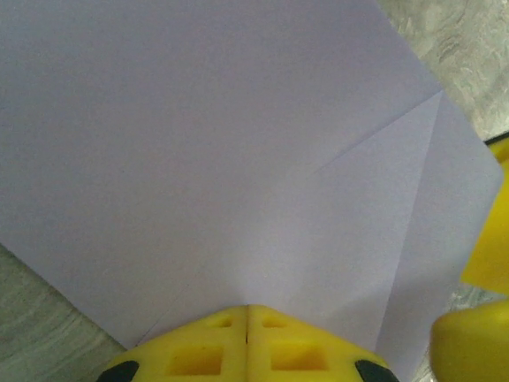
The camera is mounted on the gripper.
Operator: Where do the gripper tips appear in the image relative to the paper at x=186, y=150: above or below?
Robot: The gripper tips appear below the paper at x=186, y=150 in the image.
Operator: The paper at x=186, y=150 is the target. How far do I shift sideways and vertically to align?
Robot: 1.3 cm left and 4.7 cm up to line up with the paper.
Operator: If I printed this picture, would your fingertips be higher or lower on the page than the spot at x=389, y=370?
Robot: The fingertips are higher in the picture.
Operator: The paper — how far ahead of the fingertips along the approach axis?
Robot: It's 0.6 cm.
